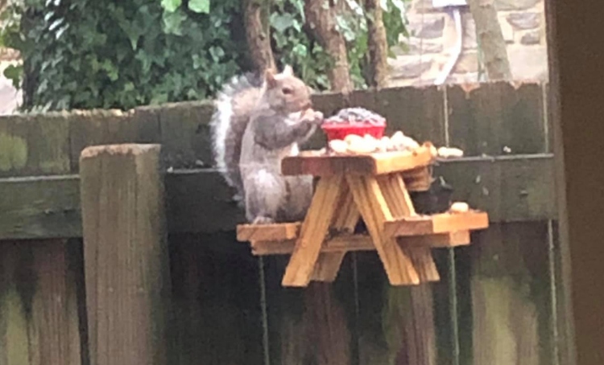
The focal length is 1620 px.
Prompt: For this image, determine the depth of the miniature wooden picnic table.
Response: 2.05 m

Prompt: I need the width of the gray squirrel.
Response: 0.14 m

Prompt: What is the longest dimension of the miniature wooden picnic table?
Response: 0.32 m

